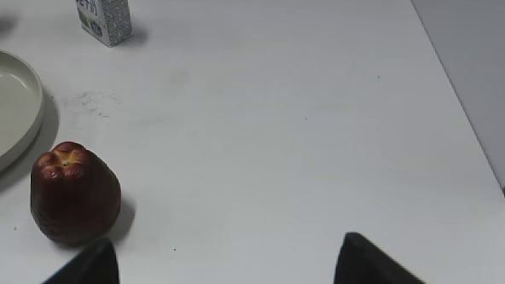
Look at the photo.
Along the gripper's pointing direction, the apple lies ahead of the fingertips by 18.9 cm.
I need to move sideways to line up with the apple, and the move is 11.4 cm left.
